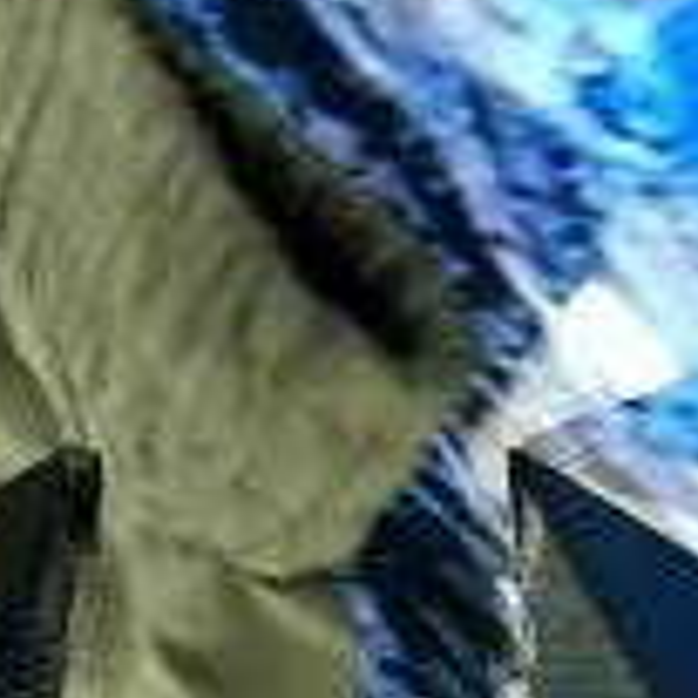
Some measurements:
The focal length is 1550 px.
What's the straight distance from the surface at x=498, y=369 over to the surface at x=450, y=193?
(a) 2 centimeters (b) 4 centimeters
a

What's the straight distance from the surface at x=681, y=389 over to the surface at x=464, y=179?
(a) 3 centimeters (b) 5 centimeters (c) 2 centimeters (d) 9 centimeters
a

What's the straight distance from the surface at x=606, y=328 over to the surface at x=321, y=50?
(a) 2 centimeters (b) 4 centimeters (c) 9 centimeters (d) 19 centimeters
b

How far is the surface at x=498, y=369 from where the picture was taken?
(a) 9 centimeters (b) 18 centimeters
b

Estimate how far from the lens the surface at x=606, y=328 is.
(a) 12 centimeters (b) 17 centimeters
b

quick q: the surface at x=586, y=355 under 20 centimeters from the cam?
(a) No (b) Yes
b

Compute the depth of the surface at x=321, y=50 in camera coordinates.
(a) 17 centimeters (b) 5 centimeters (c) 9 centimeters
a

